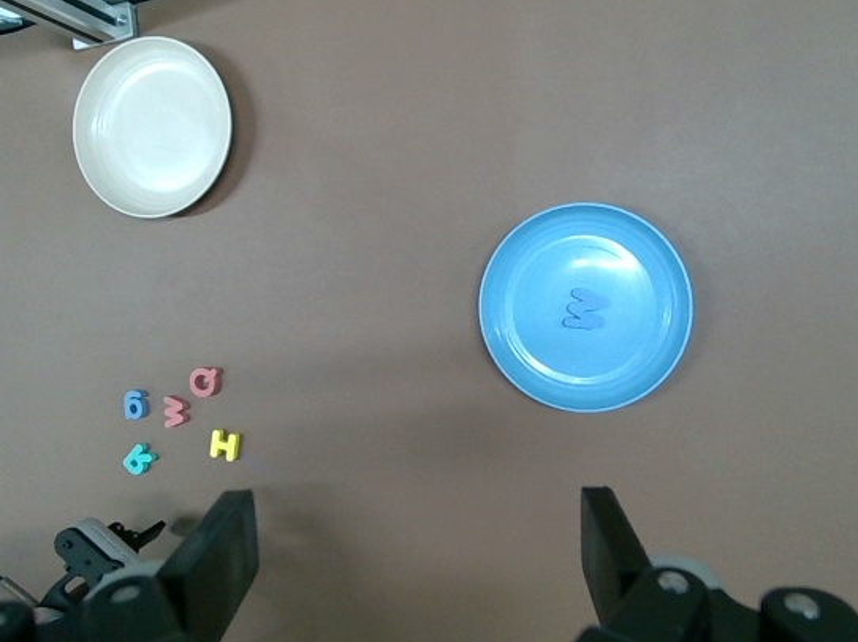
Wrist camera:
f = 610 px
**Question:** Figure out whether the blue plate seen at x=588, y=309 lies left or right of the hand.
**Answer:** Right

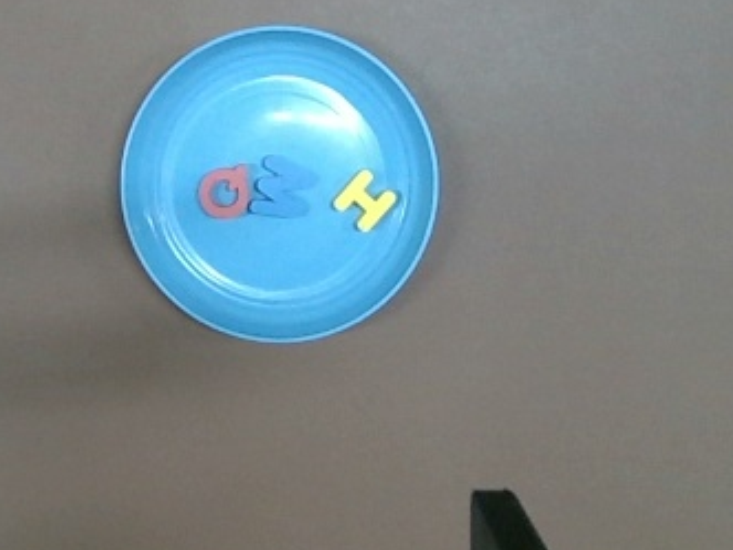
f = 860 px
**Question:** Figure out whether the blue plate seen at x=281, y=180 lies left or right of the hand.
**Answer:** Right

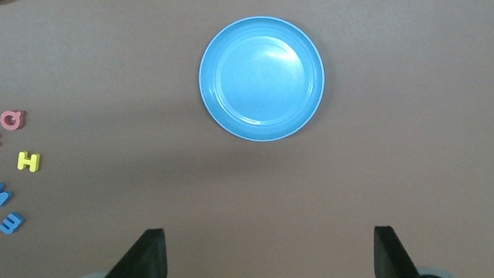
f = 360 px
**Question:** Figure out whether the blue plate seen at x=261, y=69 lies left or right of the hand.
**Answer:** Left

